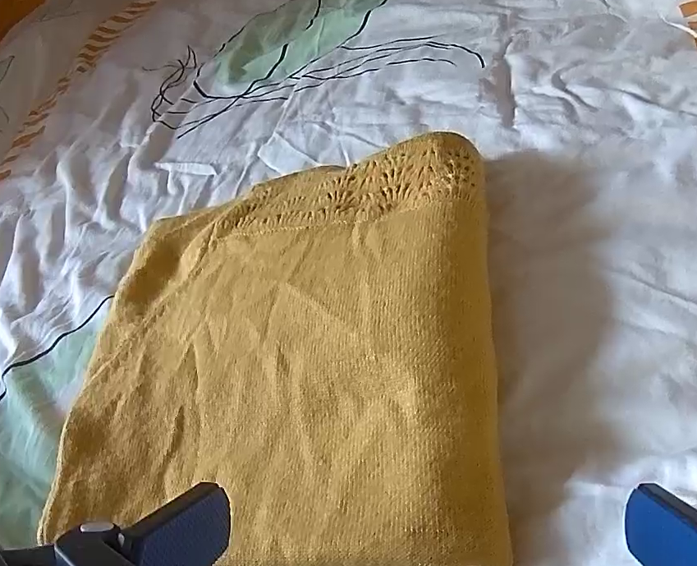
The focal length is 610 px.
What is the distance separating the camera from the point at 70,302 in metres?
0.408

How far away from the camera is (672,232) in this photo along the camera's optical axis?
0.814 feet

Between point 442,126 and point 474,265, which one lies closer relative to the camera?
point 474,265

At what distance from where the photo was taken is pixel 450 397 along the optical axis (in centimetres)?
20.4

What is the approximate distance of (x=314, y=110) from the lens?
0.474 meters

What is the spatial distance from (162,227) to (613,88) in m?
0.297

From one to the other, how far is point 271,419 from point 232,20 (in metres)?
0.663

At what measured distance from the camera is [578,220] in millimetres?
276

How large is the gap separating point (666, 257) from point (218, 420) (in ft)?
0.662

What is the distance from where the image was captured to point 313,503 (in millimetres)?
198

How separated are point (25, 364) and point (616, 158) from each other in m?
0.382

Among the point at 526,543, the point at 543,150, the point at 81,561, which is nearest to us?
the point at 81,561

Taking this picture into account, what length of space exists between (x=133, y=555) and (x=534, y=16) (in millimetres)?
495

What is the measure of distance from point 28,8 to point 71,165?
90.0cm

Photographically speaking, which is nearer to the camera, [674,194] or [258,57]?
[674,194]

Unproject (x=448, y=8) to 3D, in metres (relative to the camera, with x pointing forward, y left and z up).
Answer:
(0.515, -0.083, 0.252)

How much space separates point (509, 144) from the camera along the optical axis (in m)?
0.342

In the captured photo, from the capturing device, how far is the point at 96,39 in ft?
3.060

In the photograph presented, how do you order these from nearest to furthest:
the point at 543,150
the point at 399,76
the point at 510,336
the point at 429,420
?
the point at 429,420 → the point at 510,336 → the point at 543,150 → the point at 399,76

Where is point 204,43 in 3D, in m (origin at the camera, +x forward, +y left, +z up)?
(0.719, 0.186, 0.301)

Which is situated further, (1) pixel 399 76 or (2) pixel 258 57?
(2) pixel 258 57

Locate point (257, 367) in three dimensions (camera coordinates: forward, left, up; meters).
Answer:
(0.250, 0.038, -0.034)

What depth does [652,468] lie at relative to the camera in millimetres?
177
